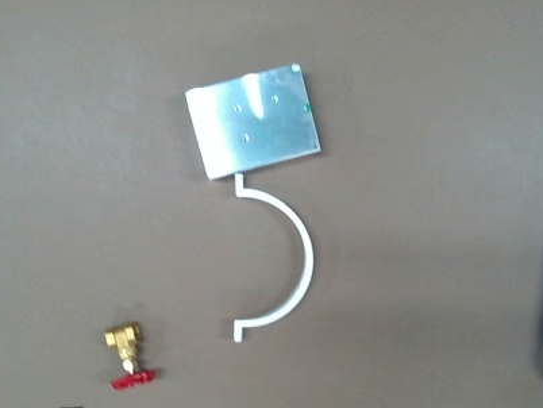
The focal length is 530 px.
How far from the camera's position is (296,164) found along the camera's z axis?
0.630 metres

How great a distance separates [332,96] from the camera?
2.058 feet

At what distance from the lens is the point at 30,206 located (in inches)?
24.58

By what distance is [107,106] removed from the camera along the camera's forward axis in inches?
24.48

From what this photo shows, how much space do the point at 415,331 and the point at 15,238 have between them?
50.1 cm

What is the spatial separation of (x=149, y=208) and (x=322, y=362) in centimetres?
28.4

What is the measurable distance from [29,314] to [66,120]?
238 millimetres

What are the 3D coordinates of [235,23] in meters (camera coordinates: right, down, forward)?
(-0.041, -0.208, 0.621)

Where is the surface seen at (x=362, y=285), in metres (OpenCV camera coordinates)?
(0.112, 0.101, 0.638)

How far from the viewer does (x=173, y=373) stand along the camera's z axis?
0.636 m

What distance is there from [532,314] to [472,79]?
0.300 meters

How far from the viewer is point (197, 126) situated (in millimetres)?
590

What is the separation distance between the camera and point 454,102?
63.1 cm

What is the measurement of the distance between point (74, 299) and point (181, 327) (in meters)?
0.134

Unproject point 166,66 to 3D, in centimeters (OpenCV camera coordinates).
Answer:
(-12.2, -15.9, 62.1)

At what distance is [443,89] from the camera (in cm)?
63.0

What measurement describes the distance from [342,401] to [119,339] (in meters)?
0.285

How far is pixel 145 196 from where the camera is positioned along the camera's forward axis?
2.057ft
